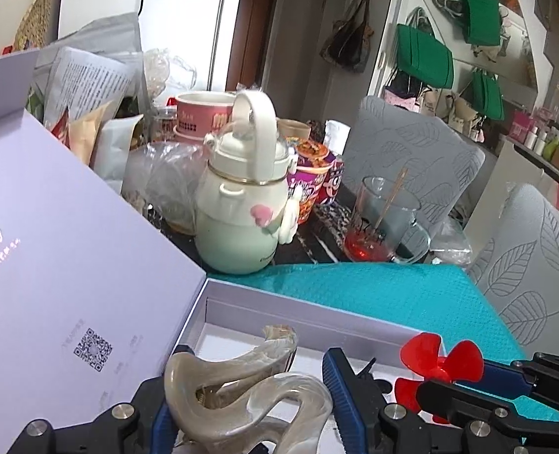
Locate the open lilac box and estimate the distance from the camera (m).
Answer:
[286, 308], 0.243 m

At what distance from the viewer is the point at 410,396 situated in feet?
0.43

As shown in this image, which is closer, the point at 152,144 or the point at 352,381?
the point at 352,381

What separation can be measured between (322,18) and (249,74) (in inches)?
54.74

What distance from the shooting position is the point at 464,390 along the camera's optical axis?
0.11 metres

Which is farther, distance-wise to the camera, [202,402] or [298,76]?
[298,76]

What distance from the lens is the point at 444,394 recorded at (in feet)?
0.37

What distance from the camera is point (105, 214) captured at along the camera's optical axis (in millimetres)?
188

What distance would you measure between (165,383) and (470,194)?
2.10 m

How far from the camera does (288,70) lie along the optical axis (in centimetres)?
302.9

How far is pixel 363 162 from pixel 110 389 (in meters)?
0.86

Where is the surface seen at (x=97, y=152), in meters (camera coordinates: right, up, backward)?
(-0.180, 0.082, -0.261)

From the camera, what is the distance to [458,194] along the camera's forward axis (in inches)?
24.64

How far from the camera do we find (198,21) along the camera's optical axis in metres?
0.69

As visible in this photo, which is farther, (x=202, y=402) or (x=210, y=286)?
(x=210, y=286)

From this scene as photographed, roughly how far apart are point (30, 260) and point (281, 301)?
187mm

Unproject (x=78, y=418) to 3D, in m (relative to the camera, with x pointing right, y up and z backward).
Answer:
(-0.099, -0.091, -0.102)

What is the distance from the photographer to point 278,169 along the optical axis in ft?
0.94
